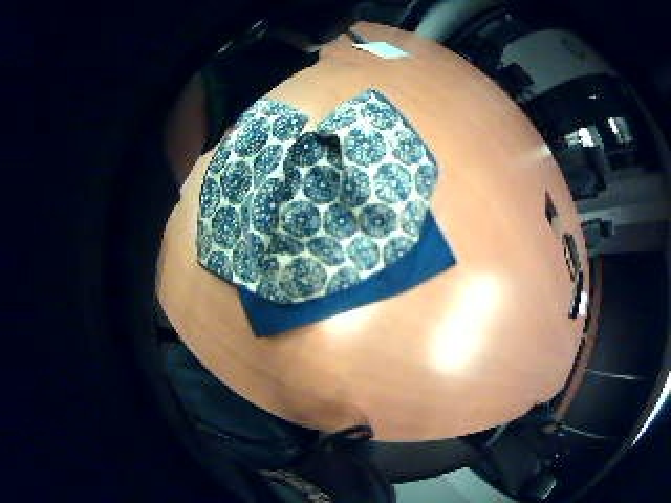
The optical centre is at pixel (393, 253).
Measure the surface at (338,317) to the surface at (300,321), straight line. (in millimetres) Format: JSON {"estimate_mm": 33}
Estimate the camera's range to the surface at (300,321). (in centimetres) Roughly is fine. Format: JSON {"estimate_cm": 12}
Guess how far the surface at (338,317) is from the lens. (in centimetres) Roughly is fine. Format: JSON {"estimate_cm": 13}
